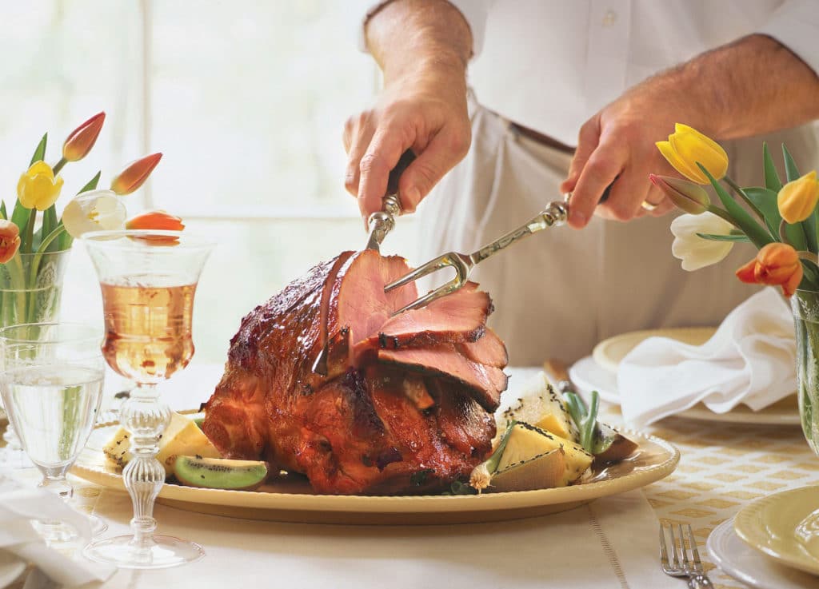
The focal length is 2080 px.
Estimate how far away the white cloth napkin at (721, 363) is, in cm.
178.1
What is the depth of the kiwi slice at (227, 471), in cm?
146.3
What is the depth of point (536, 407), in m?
1.595
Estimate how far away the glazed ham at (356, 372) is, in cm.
148.2
